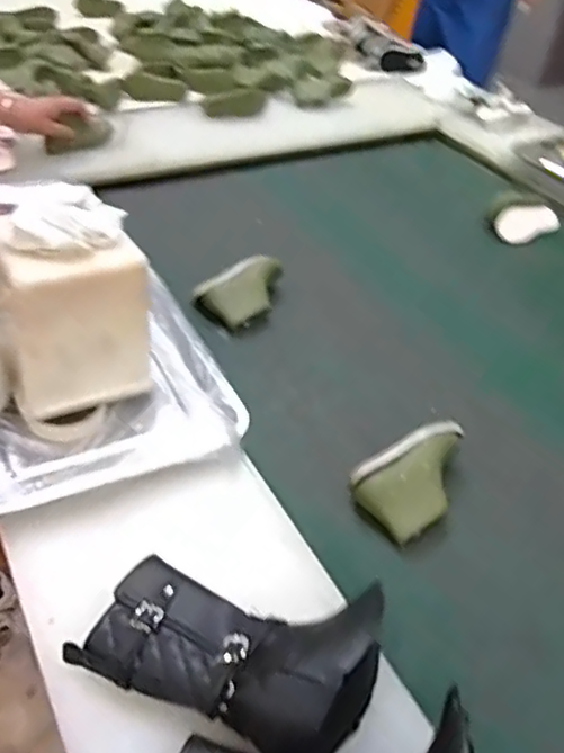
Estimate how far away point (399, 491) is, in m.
0.708
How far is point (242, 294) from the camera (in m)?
0.951
